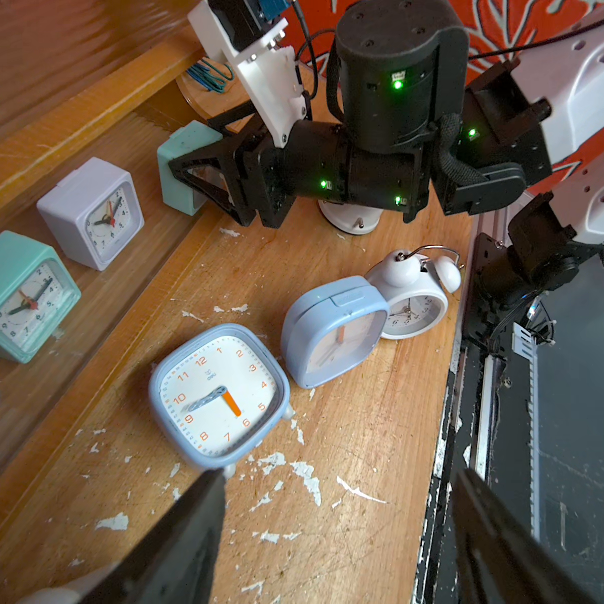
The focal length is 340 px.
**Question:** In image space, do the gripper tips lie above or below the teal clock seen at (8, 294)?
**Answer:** Below

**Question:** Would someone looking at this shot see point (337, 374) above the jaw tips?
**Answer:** Yes

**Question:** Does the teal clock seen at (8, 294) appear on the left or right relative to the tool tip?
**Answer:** Left

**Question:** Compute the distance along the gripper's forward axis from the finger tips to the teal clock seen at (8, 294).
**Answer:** 11.7 cm

